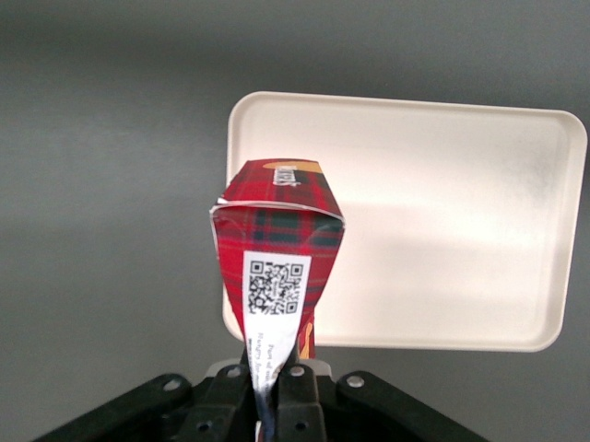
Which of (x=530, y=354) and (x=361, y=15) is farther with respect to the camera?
(x=530, y=354)

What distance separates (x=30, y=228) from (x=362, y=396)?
16.26 inches

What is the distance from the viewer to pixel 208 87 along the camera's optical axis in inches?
14.41

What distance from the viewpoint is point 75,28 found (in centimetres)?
35.6

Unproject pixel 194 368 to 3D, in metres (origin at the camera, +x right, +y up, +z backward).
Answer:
(-0.117, -0.161, -0.401)

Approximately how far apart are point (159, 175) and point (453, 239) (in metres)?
0.323

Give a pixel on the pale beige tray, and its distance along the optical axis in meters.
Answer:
(443, 212), 0.386 meters

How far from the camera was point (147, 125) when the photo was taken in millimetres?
369

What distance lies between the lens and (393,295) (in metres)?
0.395

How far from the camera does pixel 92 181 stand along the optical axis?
37.4 centimetres

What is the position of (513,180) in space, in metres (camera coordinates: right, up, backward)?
(0.233, 0.049, -0.384)

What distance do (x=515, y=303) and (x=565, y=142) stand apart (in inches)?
7.22

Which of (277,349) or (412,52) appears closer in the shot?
(277,349)

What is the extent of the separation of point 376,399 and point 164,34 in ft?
1.273

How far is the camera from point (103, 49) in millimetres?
359

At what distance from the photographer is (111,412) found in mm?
96

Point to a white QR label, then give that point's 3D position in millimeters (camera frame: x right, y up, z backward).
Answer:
[276, 289], at (-7, -19, -109)

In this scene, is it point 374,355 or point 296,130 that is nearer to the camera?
point 296,130

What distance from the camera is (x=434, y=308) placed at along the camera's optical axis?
39.9cm
